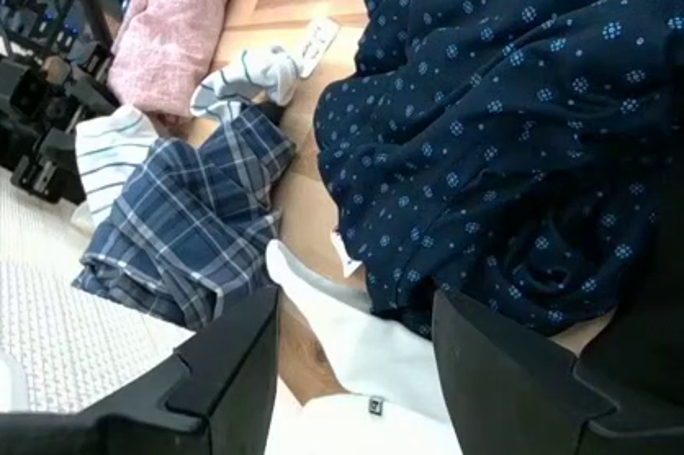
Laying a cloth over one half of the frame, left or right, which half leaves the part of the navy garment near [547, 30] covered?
right
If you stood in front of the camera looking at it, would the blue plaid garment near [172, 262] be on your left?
no
